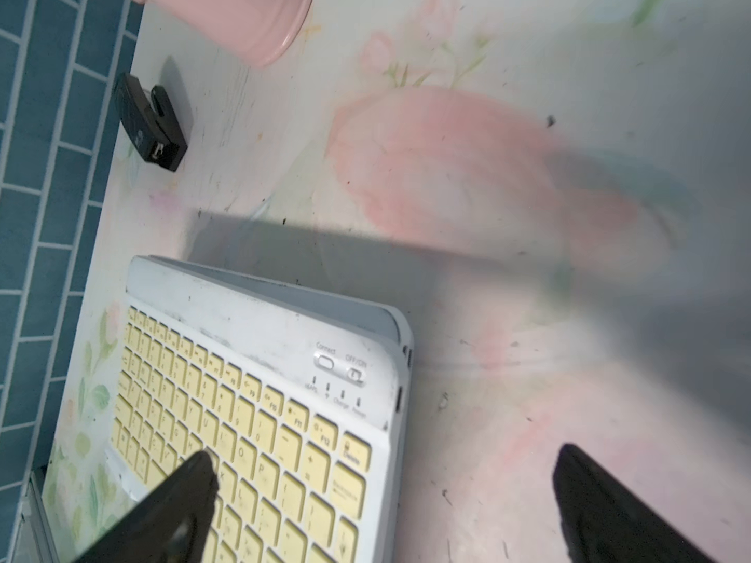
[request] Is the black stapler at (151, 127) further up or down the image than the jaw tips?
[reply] Up.
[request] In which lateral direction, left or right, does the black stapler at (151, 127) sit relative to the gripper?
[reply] Left.
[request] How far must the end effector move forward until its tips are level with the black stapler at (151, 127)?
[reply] 0.260 m.
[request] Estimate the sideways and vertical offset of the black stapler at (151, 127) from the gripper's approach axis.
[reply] Left by 0.200 m, up by 0.050 m.
